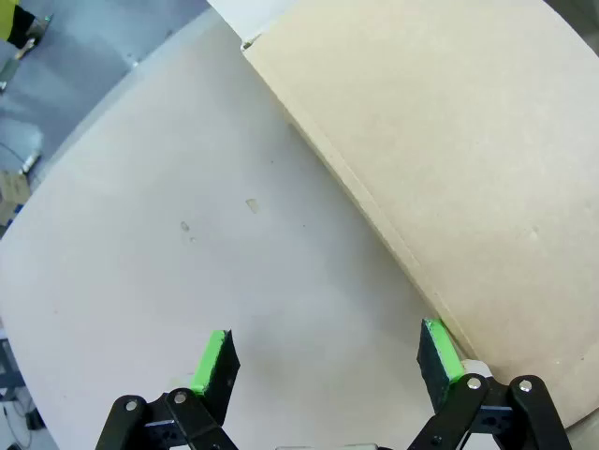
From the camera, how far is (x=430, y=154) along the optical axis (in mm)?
124

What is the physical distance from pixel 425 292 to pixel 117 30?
1933 millimetres

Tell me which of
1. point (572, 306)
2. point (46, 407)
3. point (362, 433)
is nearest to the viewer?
point (572, 306)

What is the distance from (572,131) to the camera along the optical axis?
0.10 meters

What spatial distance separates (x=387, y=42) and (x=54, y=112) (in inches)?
76.60

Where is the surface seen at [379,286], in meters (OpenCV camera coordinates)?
(0.056, 0.039, 0.232)

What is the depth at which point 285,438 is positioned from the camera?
0.23 metres

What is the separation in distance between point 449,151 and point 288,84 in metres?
0.08

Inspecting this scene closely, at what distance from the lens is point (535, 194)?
0.11m

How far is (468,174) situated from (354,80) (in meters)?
0.06

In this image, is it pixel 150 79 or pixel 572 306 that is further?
pixel 150 79

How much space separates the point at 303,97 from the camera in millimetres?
147

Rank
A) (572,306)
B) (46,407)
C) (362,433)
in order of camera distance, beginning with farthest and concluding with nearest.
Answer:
(46,407)
(362,433)
(572,306)

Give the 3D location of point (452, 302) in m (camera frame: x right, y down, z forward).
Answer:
(0.061, 0.029, 0.124)

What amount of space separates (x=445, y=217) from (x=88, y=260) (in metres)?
0.31

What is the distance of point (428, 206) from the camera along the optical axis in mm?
126

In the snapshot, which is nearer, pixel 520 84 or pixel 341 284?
pixel 520 84

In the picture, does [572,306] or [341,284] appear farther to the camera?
[341,284]

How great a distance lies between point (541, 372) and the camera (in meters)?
0.11

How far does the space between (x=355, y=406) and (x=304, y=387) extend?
0.04m

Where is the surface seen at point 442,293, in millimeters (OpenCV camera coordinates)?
(56, 25, 125)

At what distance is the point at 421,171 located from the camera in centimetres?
12.6

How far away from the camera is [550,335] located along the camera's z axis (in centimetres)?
10.5
